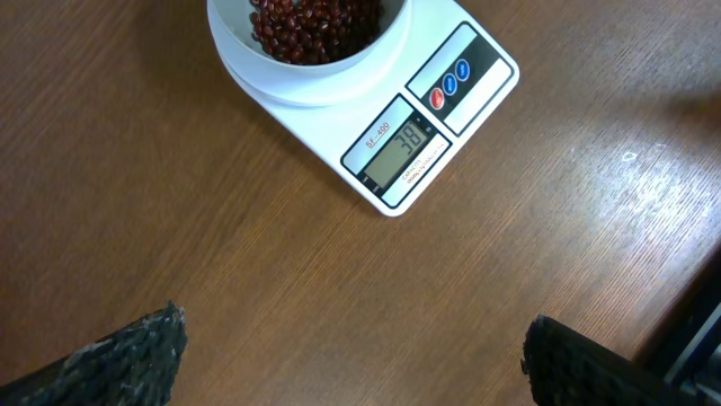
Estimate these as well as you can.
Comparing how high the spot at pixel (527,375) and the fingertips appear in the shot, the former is lower.
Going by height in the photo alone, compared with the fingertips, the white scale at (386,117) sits higher.
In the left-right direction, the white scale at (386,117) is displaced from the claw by 1.9 cm right.
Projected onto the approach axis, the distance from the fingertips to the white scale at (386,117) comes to 20.0 cm.
